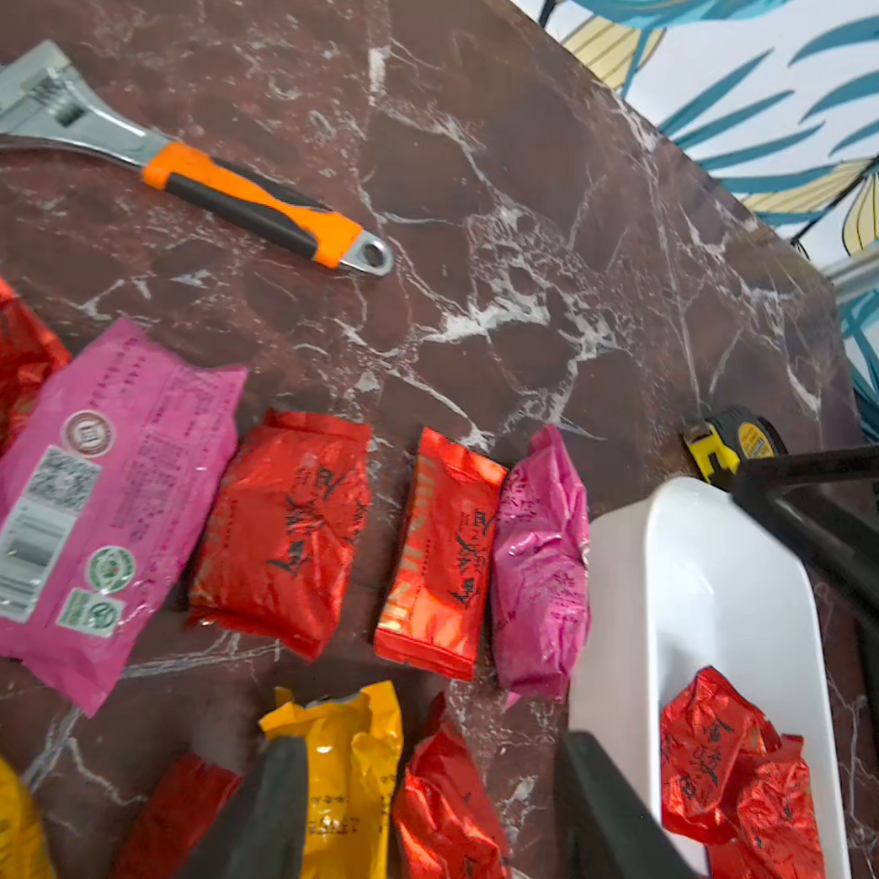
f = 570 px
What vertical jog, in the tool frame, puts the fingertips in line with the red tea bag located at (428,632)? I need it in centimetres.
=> Down: 10.7 centimeters
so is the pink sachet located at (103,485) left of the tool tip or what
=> Yep
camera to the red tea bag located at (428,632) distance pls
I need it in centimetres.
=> 26.3 centimeters
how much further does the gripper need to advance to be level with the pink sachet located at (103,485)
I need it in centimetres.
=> 10.0 centimeters
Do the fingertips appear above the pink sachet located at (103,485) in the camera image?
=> Nope
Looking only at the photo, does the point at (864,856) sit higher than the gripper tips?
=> Nope
